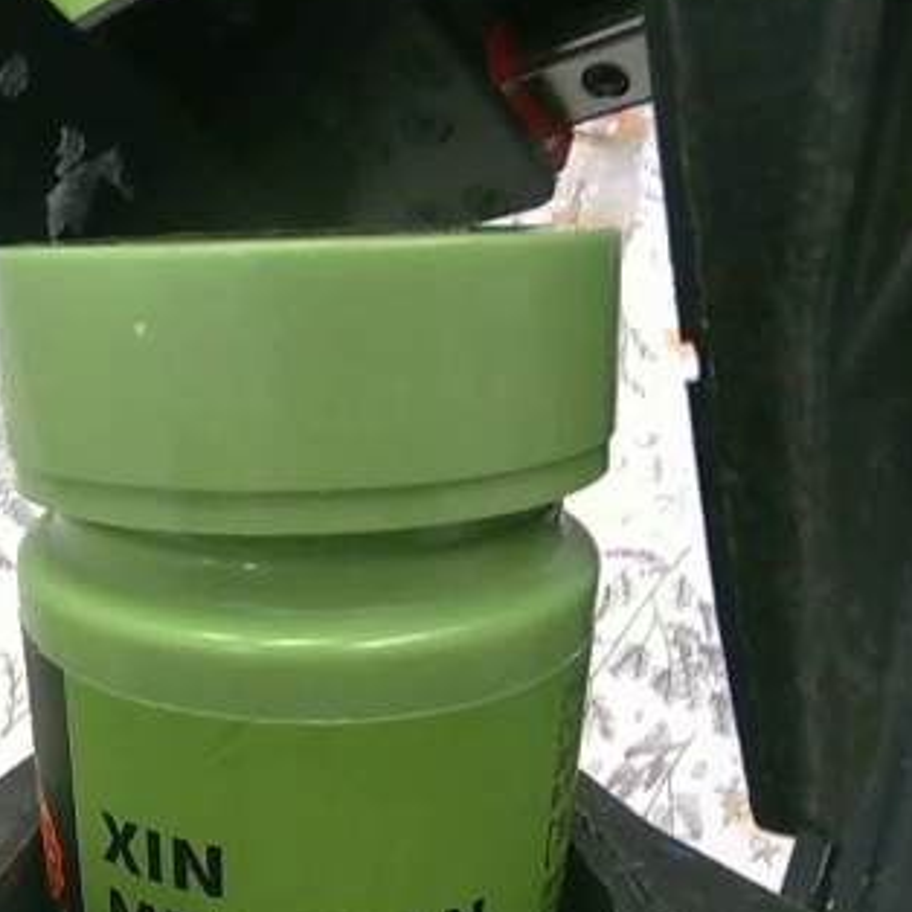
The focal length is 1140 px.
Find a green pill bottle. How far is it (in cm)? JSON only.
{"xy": [300, 782], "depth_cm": 8.0}
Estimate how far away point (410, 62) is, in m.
0.133
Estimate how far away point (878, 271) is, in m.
0.085
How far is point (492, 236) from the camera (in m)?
0.073
